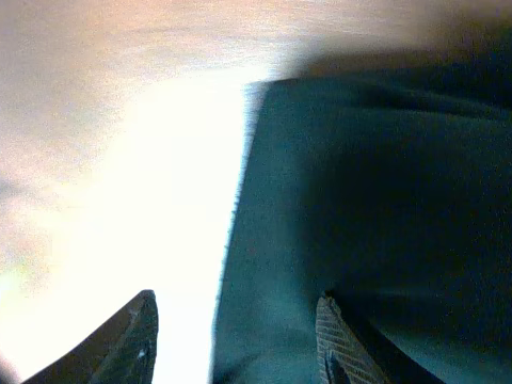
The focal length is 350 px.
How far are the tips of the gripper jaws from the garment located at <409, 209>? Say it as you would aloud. Seventy-five millimetres.
